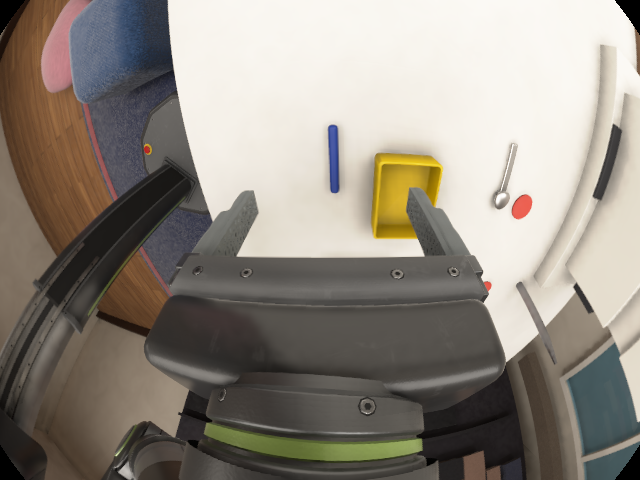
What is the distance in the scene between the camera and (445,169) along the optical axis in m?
0.218

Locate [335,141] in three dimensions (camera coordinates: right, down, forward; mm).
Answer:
(15, -95, 207)

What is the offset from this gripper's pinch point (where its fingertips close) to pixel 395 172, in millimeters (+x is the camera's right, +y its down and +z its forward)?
(72, -42, 64)

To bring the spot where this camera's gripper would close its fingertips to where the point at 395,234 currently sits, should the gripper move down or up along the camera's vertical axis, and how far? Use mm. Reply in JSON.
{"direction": "down", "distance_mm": 23}

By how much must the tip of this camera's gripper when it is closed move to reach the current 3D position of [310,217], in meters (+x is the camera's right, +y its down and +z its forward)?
(-0.019, 0.002, 0.112)

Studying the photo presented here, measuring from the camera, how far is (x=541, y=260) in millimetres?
284

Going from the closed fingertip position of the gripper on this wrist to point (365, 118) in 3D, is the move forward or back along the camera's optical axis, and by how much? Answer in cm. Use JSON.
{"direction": "forward", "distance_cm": 3.5}

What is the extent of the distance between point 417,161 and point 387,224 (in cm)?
9.1

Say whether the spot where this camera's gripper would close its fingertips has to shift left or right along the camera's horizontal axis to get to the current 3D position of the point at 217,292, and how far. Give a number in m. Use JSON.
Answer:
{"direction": "left", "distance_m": 0.041}

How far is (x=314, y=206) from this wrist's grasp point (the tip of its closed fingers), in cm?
10.3

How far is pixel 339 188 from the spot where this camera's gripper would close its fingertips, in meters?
0.091

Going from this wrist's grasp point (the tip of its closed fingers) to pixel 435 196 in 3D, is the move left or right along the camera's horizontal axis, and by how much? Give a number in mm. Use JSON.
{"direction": "right", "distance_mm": 109}

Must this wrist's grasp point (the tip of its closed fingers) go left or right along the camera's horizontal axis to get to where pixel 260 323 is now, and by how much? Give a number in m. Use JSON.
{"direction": "left", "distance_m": 0.024}

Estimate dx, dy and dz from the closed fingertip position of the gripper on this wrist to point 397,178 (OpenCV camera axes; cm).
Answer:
(7.5, -3.6, 6.8)

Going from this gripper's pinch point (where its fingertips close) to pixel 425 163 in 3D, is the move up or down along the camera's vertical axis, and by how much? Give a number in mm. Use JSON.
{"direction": "up", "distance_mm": 42}

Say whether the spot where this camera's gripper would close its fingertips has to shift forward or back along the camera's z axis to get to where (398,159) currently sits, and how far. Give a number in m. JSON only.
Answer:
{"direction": "forward", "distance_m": 0.036}

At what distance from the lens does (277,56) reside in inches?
6.39

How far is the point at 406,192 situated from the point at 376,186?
1.84 inches

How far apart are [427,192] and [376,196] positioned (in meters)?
0.066

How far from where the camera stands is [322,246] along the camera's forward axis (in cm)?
29.9
